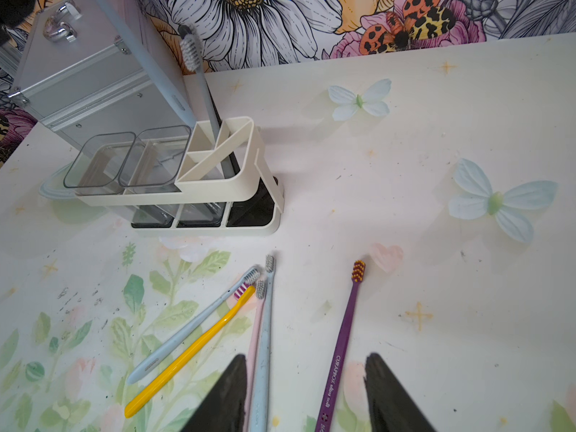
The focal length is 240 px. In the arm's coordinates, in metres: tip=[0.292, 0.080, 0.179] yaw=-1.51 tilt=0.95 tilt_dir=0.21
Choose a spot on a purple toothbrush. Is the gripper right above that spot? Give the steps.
Purple toothbrush: pixel (339, 347)
Going straight down, the gripper lands at: (341, 360)
Gap right in the picture: about -0.002 m
Gap up in the picture: about 0.011 m
Picture right, in the arm's axes = (cos(yaw), sin(yaw)) = (cos(-1.51), sin(-1.51)) = (0.061, -0.998)
Picture up, in the arm's axes = (-sin(yaw), cos(yaw)) = (0.998, 0.061)
Move = gap right * picture right + gap up * picture up = -0.002 * (0.061, -0.998) + 0.011 * (0.998, 0.061) = (0.011, 0.003) m
Target = tip + move = (0.292, 0.080) + (0.011, 0.003) = (0.303, 0.083) m
Distance to move = sqrt(0.011^2 + 0.003^2) = 0.011 m
Lined up (within 0.02 m)? 0.011 < 0.02, so yes
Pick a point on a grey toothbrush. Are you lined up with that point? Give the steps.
Grey toothbrush: pixel (190, 49)
Going straight down, the gripper lands at: (341, 360)
Gap right in the picture: about -0.096 m
Gap up in the picture: about 0.211 m
Picture right, in the arm's axes = (cos(yaw), sin(yaw)) = (cos(-1.51), sin(-1.51)) = (0.061, -0.998)
Picture up, in the arm's axes = (-sin(yaw), cos(yaw)) = (0.998, 0.061)
Move = gap right * picture right + gap up * picture up = -0.096 * (0.061, -0.998) + 0.211 * (0.998, 0.061) = (0.205, 0.109) m
Target = tip + move = (0.292, 0.080) + (0.205, 0.109) = (0.497, 0.189) m
Distance to move = sqrt(0.205^2 + 0.109^2) = 0.232 m
Lined up (within 0.02 m)? 0.232 >= 0.02, so no
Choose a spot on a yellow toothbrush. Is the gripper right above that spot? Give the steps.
Yellow toothbrush: pixel (198, 347)
Going straight down, the gripper lands at: (341, 360)
Gap right in the picture: about -0.164 m
Gap up in the picture: about 0.011 m
Picture right, in the arm's axes = (cos(yaw), sin(yaw)) = (cos(-1.51), sin(-1.51)) = (0.061, -0.998)
Picture up, in the arm's axes = (-sin(yaw), cos(yaw)) = (0.998, 0.061)
Move = gap right * picture right + gap up * picture up = -0.164 * (0.061, -0.998) + 0.011 * (0.998, 0.061) = (0.001, 0.164) m
Target = tip + move = (0.292, 0.080) + (0.001, 0.164) = (0.293, 0.244) m
Distance to move = sqrt(0.001^2 + 0.164^2) = 0.164 m
Lined up (within 0.02 m)? 0.164 >= 0.02, so no
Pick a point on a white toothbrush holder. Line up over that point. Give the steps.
White toothbrush holder: pixel (264, 168)
Going straight down, the gripper lands at: (341, 360)
Gap right in the picture: about -0.070 m
Gap up in the picture: about 0.178 m
Picture right, in the arm's axes = (cos(yaw), sin(yaw)) = (cos(-1.51), sin(-1.51)) = (0.061, -0.998)
Picture up, in the arm's axes = (-sin(yaw), cos(yaw)) = (0.998, 0.061)
Move = gap right * picture right + gap up * picture up = -0.070 * (0.061, -0.998) + 0.178 * (0.998, 0.061) = (0.173, 0.081) m
Target = tip + move = (0.292, 0.080) + (0.173, 0.081) = (0.465, 0.161) m
Distance to move = sqrt(0.173^2 + 0.081^2) = 0.191 m
Already lined up (within 0.02 m)? 0.191 >= 0.02, so no
